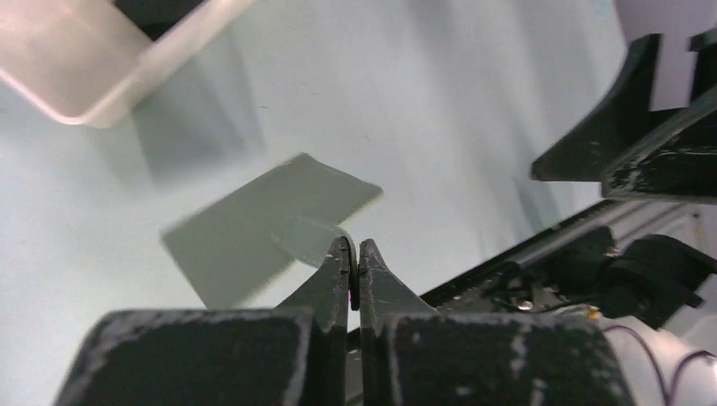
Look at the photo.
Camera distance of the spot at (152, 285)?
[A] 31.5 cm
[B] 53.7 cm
A
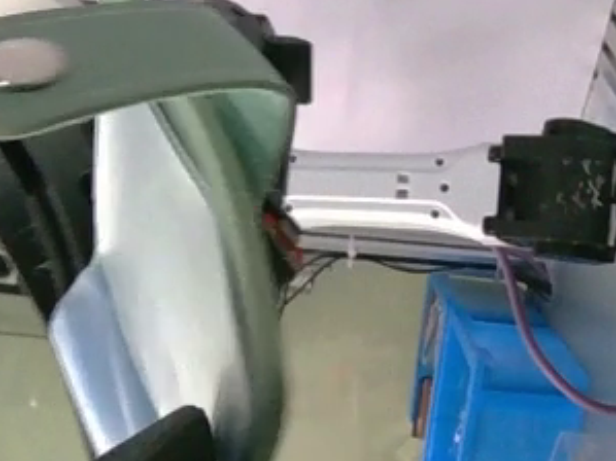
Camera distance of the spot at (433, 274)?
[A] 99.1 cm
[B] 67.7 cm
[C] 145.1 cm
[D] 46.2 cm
A
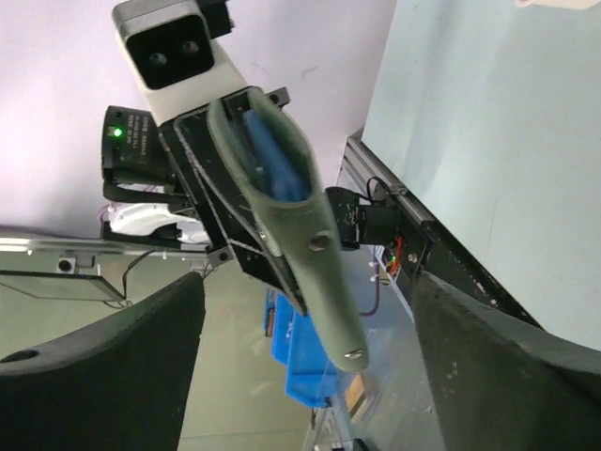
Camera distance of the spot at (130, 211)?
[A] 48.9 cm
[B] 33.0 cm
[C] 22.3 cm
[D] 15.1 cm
A
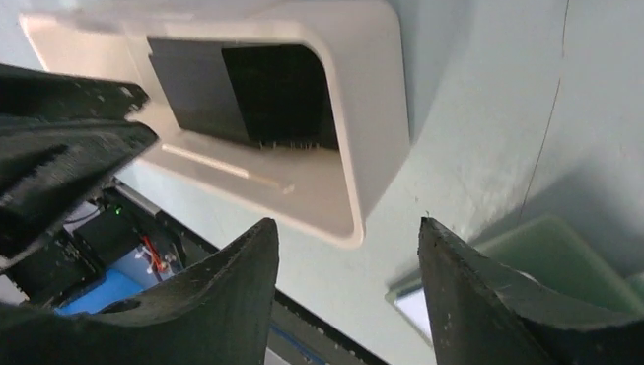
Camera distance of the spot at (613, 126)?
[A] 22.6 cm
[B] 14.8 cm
B
